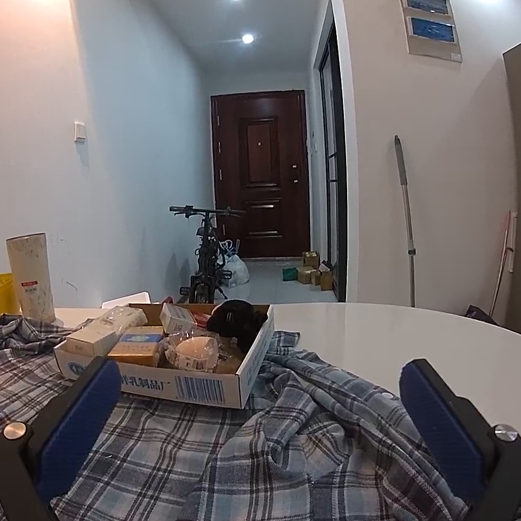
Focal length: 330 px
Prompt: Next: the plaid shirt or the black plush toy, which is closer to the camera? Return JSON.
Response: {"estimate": "plaid shirt"}

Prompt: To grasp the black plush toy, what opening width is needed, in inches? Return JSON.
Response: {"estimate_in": 2.4}

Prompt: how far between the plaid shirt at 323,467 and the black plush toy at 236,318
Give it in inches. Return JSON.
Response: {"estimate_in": 8.4}

